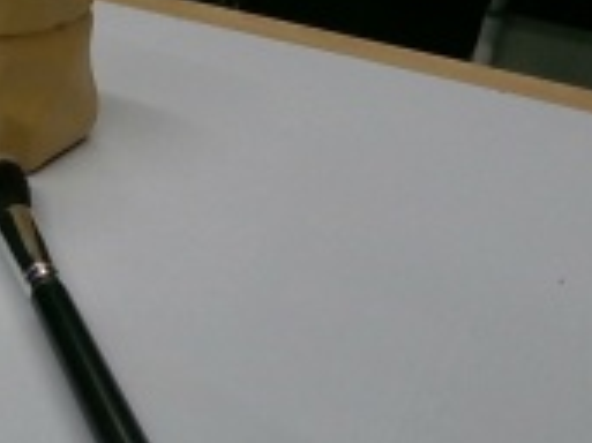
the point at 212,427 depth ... 7.7 inches
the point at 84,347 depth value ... 7.7 inches
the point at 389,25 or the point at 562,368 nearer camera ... the point at 562,368
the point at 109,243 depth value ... 10.2 inches
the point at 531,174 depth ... 13.4 inches
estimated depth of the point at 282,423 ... 7.8 inches
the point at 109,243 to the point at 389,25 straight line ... 65.0 inches
